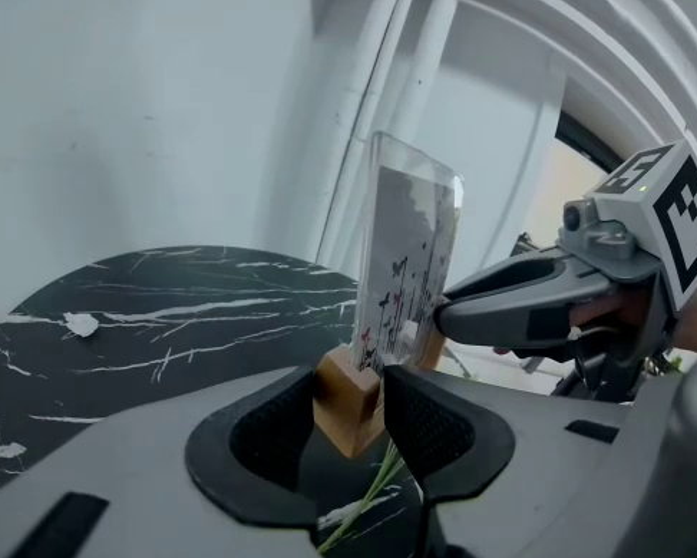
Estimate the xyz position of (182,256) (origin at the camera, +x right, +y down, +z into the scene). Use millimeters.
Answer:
(-372, -47, 412)

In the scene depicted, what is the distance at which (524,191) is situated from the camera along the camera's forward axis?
724mm

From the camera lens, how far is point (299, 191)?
0.797 m

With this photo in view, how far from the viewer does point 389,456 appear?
20.8cm

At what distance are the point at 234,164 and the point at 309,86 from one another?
1.528 ft

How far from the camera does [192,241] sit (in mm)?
539

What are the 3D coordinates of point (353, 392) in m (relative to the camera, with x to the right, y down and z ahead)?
(0.003, 0.055, 0.099)

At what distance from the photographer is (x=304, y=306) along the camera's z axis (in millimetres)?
411

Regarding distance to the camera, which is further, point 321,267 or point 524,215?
point 524,215

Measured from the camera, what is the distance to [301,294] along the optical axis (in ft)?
1.447

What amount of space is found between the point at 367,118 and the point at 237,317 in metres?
0.657

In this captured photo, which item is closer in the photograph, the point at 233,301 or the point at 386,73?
the point at 233,301

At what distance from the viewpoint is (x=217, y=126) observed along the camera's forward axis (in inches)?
17.65

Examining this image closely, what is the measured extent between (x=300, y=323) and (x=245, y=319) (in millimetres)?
91

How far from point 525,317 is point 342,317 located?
34.4 centimetres

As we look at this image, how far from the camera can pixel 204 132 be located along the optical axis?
0.419 metres

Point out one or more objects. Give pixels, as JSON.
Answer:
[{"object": "green stem", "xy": [376, 481]}]

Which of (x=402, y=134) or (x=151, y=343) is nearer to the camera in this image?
(x=151, y=343)
